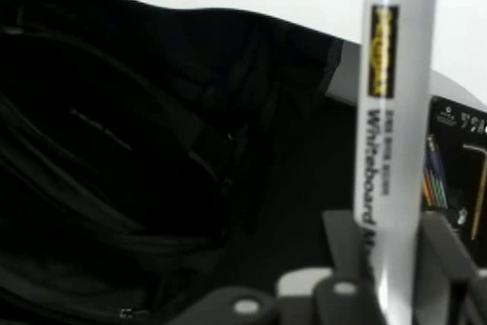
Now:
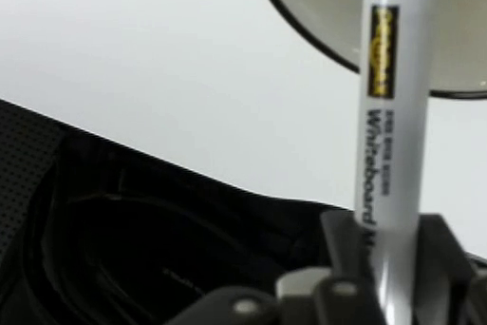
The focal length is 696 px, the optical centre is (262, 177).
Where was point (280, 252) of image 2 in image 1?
[192, 100]
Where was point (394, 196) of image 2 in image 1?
moved
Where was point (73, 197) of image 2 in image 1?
out of view
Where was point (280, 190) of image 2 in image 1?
out of view
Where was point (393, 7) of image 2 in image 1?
moved
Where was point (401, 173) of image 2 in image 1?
moved
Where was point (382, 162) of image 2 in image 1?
moved
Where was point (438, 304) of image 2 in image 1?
on the gripper
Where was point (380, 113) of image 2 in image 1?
moved
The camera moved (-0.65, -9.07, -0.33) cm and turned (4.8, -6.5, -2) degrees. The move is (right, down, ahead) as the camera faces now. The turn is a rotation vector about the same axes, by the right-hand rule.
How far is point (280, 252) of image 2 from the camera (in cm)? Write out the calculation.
Same point in image 1: (192, 100)
Lens distortion: small
Corrected for the turn = (192, 100) rotated by (-4.8, 6.5, 2) degrees = (273, 158)
Disparity in y = 158 - 252 = -94 px
Pixels from centre = 158 - 177 = -19 px
Depth = (focal length * move down - pixels from centre * move ahead) / disparity = (696 * (-9.07) - (-19) * (-0.33)) / (-94) = (-6312.72 - 6.27) / (-94) = -6318.99 / (-94) = 67.2 cm
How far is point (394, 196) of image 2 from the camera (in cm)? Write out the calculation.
Same point in image 1: it moved, so can't triangulate
Depth by eye: about 15.2 cm
